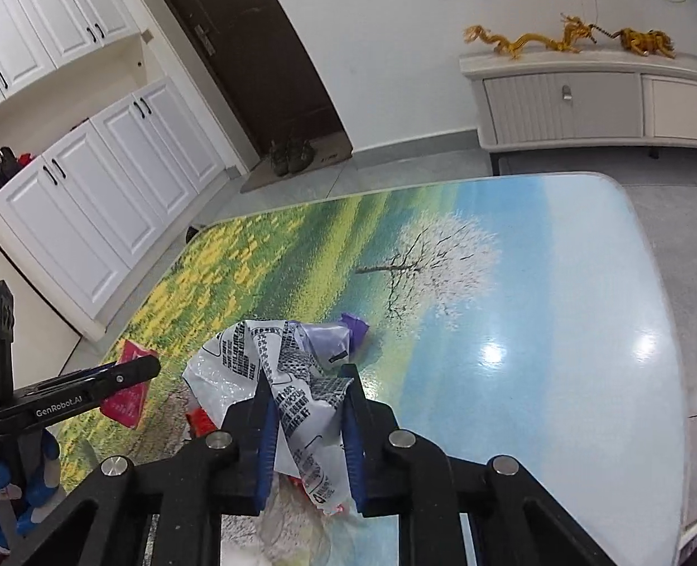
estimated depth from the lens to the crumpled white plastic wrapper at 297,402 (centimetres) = 9.9
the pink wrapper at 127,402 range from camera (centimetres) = 21.3
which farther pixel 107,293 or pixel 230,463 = pixel 107,293
